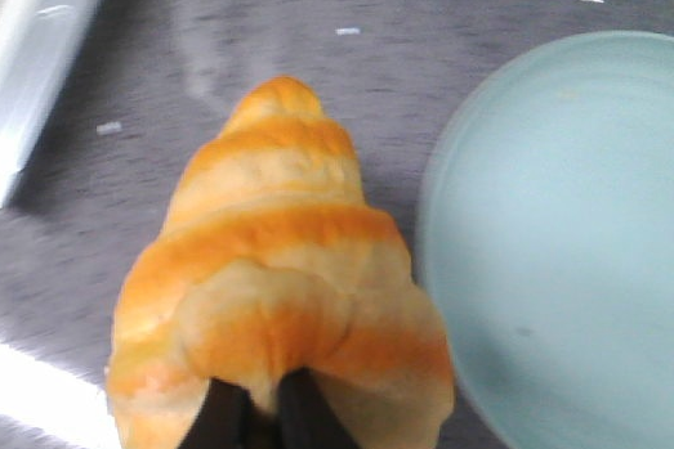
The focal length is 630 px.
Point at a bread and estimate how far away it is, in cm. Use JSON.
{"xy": [271, 274], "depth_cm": 11.9}
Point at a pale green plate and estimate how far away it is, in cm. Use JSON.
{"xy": [547, 224], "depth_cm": 28.2}
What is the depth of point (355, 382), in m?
0.12
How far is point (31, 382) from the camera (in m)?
0.26
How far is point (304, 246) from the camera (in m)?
0.12
